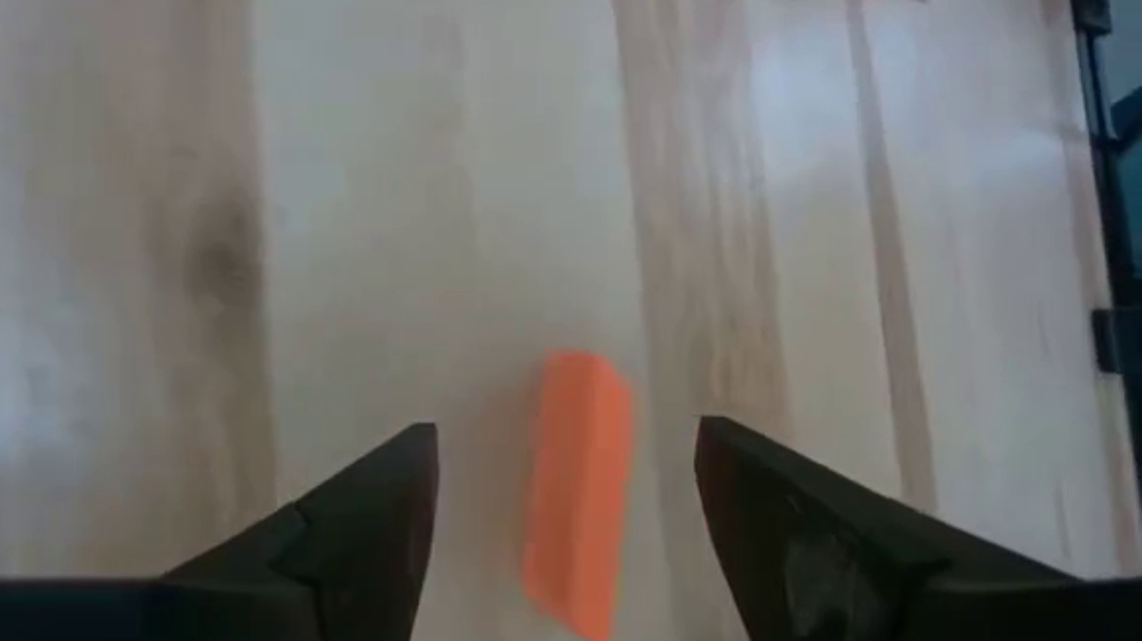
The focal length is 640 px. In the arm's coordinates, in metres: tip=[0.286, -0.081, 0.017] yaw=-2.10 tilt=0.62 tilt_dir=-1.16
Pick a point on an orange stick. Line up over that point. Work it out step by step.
Orange stick: at (584, 492)
Where the gripper would land: (504, 443)
Gap right in the picture ≈ 0.015 m
Gap up in the picture ≈ -0.011 m
Picture right, in the arm's axes = (cos(yaw), sin(yaw)) = (cos(-2.10), sin(-2.10)) = (-0.505, -0.863)
Picture up, in the arm's axes = (-sin(yaw), cos(yaw)) = (0.863, -0.505)
Move = gap right × picture right + gap up × picture up = 0.015 × (-0.505, -0.863) + (-0.011) × (0.863, -0.505) = (-0.017, -0.007) m
Goal = tip + move = (0.286, -0.081) + (-0.017, -0.007) = (0.269, -0.088) m
Length of the move = √((-0.017)² + (-0.007)²) = 0.018 m
Already lined up (within 0.02 m)? 0.018 < 0.02, so yes
